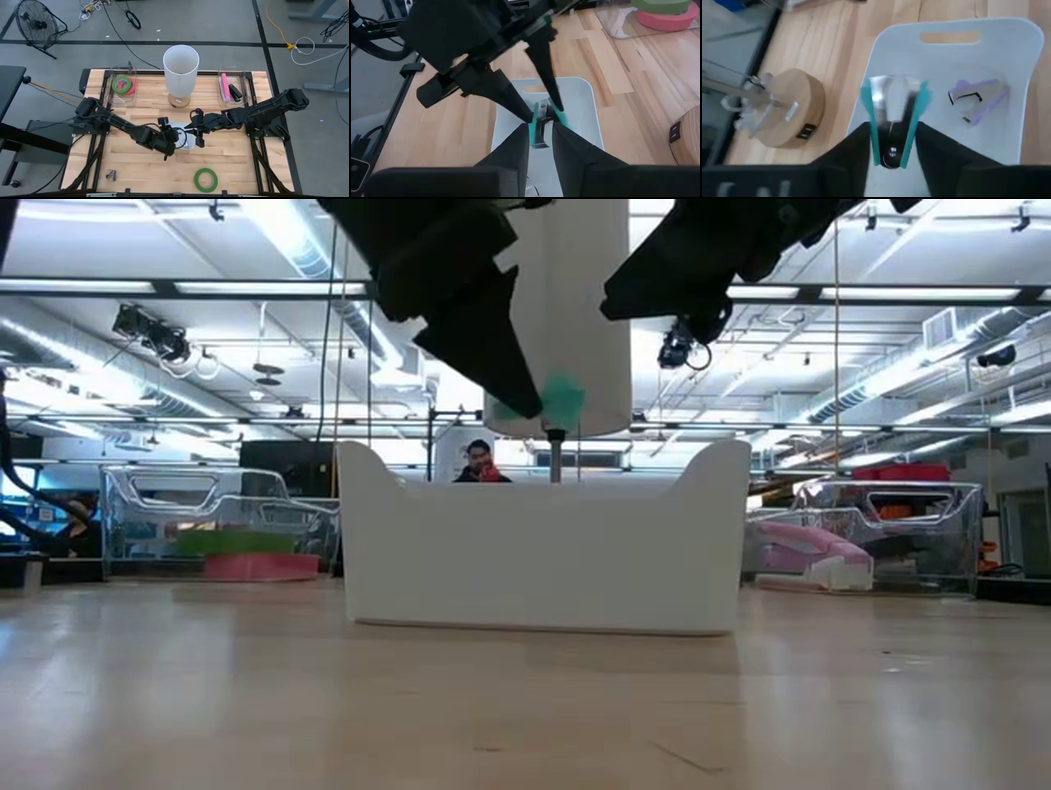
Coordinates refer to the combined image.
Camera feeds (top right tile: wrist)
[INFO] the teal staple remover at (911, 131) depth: 9.4 cm
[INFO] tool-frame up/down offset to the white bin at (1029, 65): up: 3.4 cm
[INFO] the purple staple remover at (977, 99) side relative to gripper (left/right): right
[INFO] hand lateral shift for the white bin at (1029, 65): right: 11.1 cm
